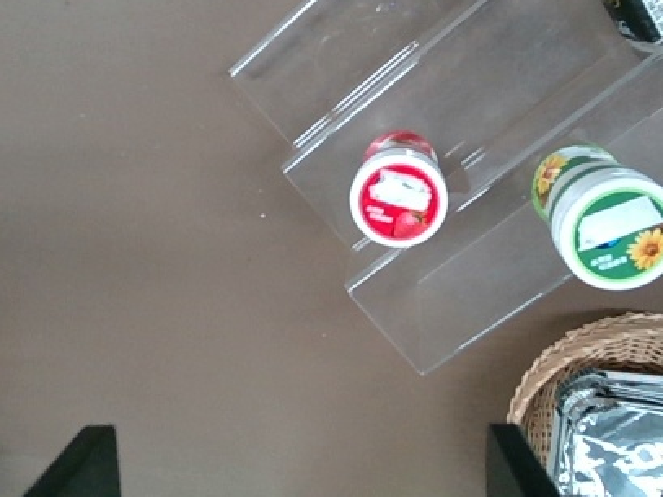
how far apart the red lid at 396,189 and the green gum at 614,219 117 mm
Range to the red lid at 396,189? 348 mm
What depth does the camera see the green gum at 614,219 at? 276 mm
Compare the surface at 207,470 with the surface at 557,310: which one is closer to the camera? the surface at 557,310
